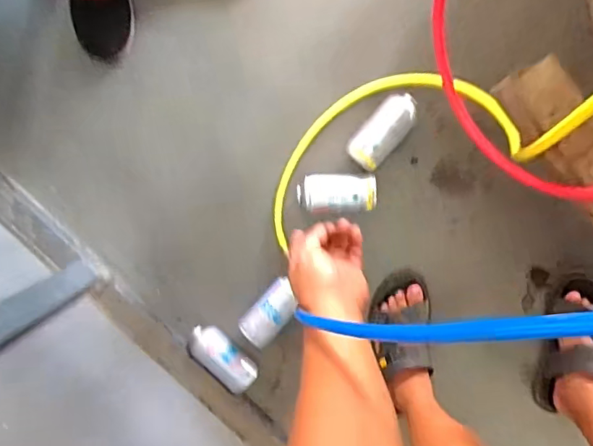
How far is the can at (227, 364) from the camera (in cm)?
99.1
